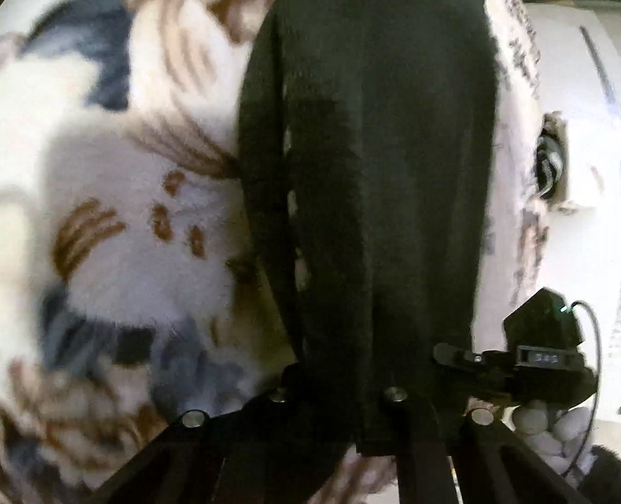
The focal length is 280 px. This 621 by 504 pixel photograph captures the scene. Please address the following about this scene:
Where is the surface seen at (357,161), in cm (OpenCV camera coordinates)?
(1.7, -3.3, 10.0)

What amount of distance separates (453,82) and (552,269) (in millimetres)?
730

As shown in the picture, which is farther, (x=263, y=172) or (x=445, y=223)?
(x=445, y=223)

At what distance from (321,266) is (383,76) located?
4.14 inches

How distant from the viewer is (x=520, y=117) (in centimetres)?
36.2

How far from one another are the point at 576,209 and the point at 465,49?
645 millimetres

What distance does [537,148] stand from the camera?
486mm

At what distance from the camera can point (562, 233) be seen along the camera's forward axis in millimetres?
581

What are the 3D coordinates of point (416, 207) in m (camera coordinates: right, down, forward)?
(0.057, -0.025, 0.146)

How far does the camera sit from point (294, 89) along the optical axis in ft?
0.30

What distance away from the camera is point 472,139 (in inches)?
7.28

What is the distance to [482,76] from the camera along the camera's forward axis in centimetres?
20.1

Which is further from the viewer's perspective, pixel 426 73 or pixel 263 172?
pixel 426 73

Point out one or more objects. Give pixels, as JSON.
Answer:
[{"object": "black garment", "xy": [369, 174]}]

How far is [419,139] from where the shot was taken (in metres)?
0.14

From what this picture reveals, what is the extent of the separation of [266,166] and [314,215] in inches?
1.03

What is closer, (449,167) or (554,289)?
(449,167)

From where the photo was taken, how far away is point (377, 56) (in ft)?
0.39
